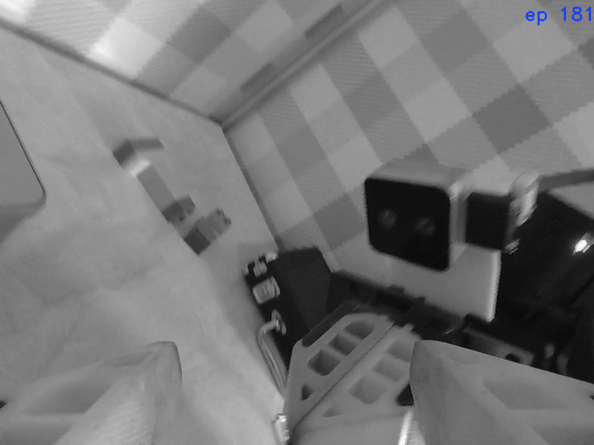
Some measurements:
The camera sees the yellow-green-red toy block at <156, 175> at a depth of 19 inches.
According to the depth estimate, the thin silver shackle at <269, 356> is 20 inches from the camera.
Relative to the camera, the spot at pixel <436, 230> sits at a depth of 6 inches.
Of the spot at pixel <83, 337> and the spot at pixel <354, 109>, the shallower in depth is the spot at pixel <83, 337>.
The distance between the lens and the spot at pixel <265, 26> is 26 inches.
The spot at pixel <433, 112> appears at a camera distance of 27 inches.
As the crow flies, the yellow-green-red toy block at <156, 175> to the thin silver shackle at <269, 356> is 12 inches.
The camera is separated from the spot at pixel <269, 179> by 32 inches.
